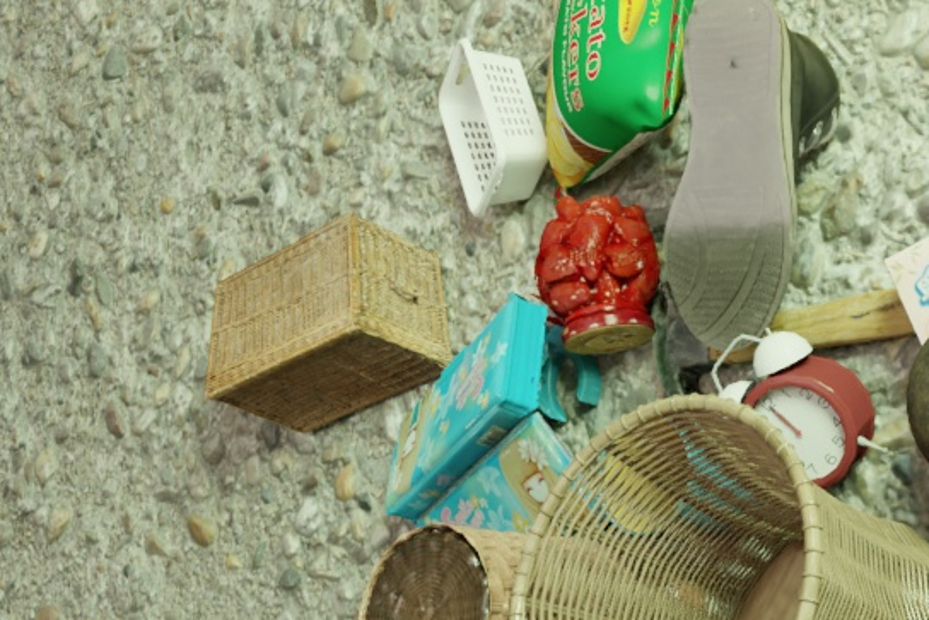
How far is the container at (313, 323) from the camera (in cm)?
132.7
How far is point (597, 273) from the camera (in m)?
1.125
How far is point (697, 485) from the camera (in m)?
1.040
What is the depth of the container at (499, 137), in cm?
126.8
